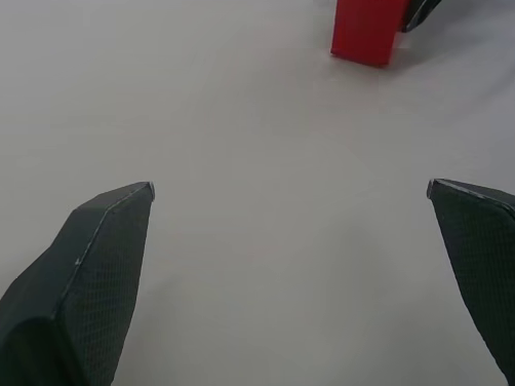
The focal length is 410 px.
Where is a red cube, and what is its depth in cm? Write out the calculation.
Pixel: (372, 9)
Endpoints: (336, 2), (402, 20)
Size in the image = sqrt((402 - 336)**2 + (20 - 2)**2) = 68 px
Real size ~ 3.3 cm
Distance = focal length * real size / size in the image = 410 * 3.3 / 68 = 19.9 cm
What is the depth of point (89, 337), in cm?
6.3
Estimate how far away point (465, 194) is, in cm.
8.7
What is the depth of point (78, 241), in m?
0.07
